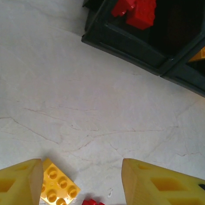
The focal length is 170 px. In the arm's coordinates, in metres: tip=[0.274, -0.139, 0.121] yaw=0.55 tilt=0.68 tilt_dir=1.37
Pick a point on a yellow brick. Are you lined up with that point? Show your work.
Yellow brick: at (58, 188)
Where the gripper would land if lowered vertically: (35, 138)
Error right in the picture ≈ 0.018 m
Error up in the picture ≈ -0.051 m
Picture right, in the arm's axes = (cos(yaw), sin(yaw)) = (cos(0.55), sin(0.55)) = (0.853, 0.523)
Picture up, in the arm's axes = (-sin(yaw), cos(yaw)) = (-0.523, 0.853)
Move = error right × picture right + error up × picture up = 0.018 × (0.853, 0.523) + (-0.051) × (-0.523, 0.853) = (0.042, -0.034) m
Target = tip + move = (0.274, -0.139) + (0.042, -0.034) = (0.316, -0.173) m
Length of the move = √(0.042² + (-0.034)²) = 0.054 m
Lined up (within 0.02 m)? 0.054 ≥ 0.02, so no
